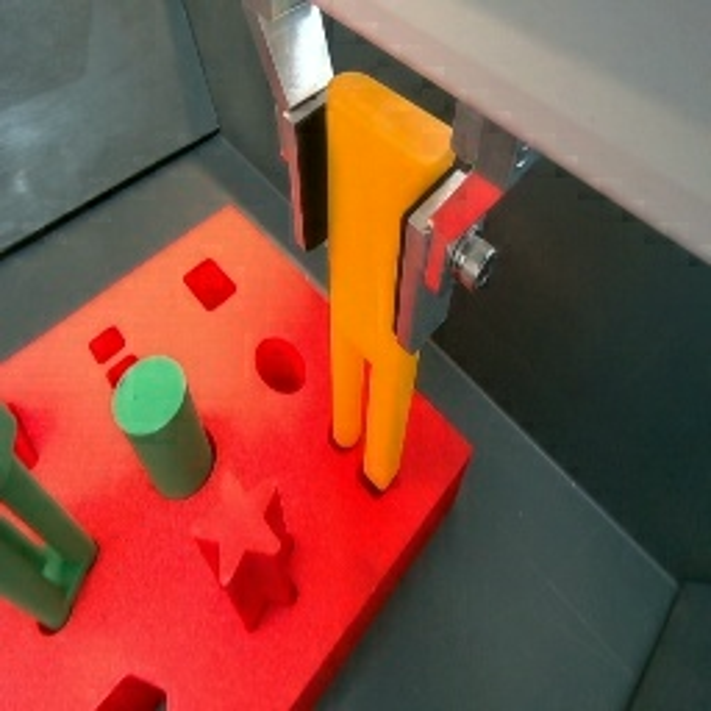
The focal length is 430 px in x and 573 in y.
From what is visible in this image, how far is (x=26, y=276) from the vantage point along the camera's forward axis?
370 millimetres

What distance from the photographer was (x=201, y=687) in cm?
18.5

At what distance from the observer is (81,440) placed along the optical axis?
0.240 meters

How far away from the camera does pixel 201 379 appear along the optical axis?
261mm

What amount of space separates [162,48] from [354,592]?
1.468ft

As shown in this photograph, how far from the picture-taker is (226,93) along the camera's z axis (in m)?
0.443

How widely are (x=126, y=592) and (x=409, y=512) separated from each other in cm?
14.0

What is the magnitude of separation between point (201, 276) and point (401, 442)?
184 millimetres

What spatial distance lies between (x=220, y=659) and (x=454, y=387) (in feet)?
0.671

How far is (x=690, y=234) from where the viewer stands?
0.198 ft

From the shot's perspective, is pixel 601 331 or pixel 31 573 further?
pixel 601 331

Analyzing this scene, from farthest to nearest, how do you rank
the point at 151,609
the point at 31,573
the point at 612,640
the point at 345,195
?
the point at 612,640, the point at 151,609, the point at 31,573, the point at 345,195

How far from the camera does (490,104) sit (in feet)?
0.242

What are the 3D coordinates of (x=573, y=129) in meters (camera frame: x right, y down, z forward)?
(0.035, -0.026, 0.066)

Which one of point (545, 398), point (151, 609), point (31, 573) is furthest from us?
point (545, 398)

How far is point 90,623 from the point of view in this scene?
0.196 m

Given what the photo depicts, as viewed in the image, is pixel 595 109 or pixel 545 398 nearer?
pixel 595 109

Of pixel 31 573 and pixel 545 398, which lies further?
pixel 545 398

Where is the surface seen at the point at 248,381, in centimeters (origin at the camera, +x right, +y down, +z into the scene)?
(-5.9, 1.2, 26.0)

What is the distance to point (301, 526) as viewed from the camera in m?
0.219

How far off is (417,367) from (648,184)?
26.7cm

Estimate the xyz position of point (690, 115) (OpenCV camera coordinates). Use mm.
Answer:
(44, -23, 55)

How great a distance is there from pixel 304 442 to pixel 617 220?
0.189 m
